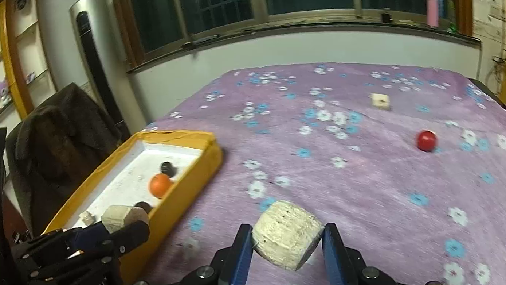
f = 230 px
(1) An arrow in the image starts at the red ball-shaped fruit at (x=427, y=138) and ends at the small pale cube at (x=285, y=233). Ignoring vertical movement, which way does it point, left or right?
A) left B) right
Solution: A
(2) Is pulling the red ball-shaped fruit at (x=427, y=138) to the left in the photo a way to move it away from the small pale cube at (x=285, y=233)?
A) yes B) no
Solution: B
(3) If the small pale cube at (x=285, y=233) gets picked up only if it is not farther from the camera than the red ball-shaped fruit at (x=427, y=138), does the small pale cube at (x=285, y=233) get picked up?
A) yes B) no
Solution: A
